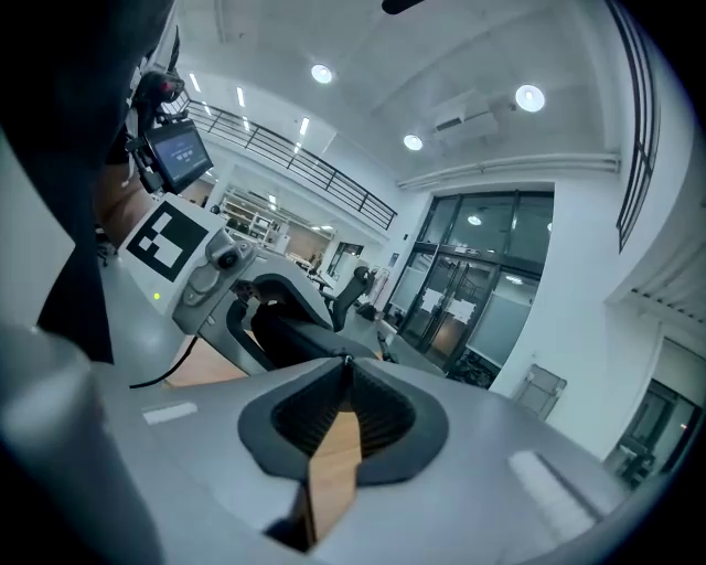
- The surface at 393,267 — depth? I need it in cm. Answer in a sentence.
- The camera sees the surface at 393,267 at a depth of 471.1 centimeters.
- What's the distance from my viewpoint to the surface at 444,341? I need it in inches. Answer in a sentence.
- Along the camera's viewing axis, the surface at 444,341 is 120.8 inches out.
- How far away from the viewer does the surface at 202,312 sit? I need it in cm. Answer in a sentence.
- The surface at 202,312 lies at roughly 11.8 centimeters from the camera.
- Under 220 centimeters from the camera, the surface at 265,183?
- Nope.
